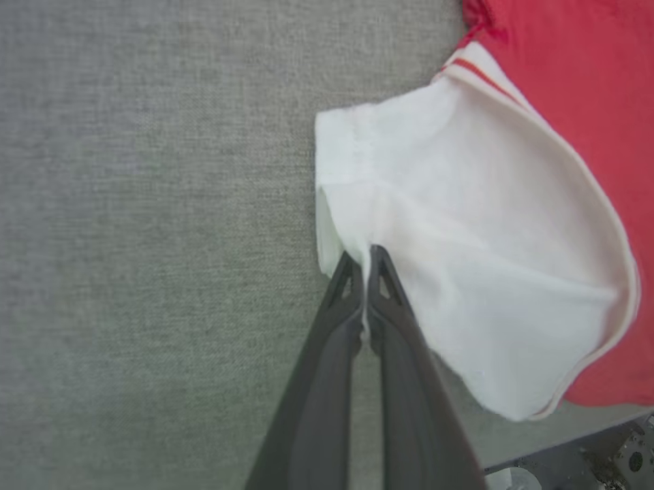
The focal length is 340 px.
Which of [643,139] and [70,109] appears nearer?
[70,109]

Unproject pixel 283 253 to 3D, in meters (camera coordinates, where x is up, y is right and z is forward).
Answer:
(-0.003, -0.014, 0.113)

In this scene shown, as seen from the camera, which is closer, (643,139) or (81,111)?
(81,111)

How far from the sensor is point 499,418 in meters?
0.139

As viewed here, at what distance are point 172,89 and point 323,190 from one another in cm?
5.6

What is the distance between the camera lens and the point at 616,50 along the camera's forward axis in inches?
5.07

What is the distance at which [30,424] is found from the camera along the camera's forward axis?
4.13 inches

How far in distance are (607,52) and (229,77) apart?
15.6cm

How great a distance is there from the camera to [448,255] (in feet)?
0.353

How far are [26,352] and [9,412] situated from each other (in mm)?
20

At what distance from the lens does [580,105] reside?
0.123 m

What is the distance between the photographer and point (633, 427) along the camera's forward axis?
35.9 cm

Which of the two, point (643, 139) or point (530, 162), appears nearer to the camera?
point (530, 162)

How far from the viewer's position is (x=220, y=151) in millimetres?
107

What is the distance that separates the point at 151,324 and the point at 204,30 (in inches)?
3.72

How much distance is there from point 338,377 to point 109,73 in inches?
4.29

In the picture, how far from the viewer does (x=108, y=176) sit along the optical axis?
0.103 metres

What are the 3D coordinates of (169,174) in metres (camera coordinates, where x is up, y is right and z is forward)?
(0.022, -0.048, 0.105)

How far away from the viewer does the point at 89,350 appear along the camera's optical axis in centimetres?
10.6

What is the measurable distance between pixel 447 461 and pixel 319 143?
91 mm

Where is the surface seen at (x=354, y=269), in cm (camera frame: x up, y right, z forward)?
(-0.7, 0.8, 9.2)
